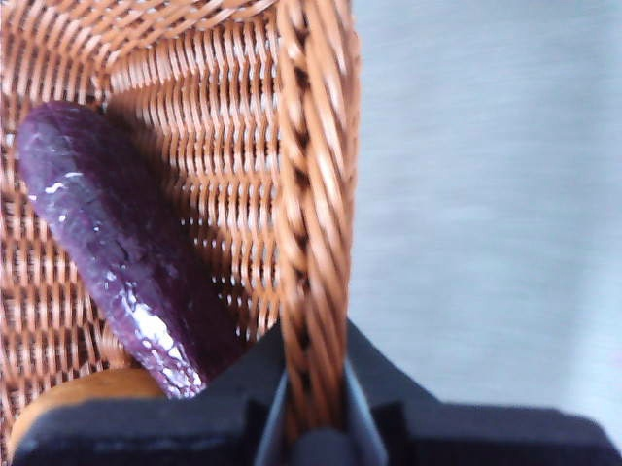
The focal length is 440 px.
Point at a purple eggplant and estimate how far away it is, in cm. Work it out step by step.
Position in the image: (118, 253)
Edge pixels: (80, 273), (175, 213)
Apparent span = √((175 − 80)² + (273 − 213)²) = 112 px
Actual span ≈ 4.3 cm
Distance from the camera = focal length × actual span / apparent span = 440 × 4.3 / 112 = 16.9 cm
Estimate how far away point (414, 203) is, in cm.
29.6
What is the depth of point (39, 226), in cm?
21.6
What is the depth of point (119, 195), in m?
0.173
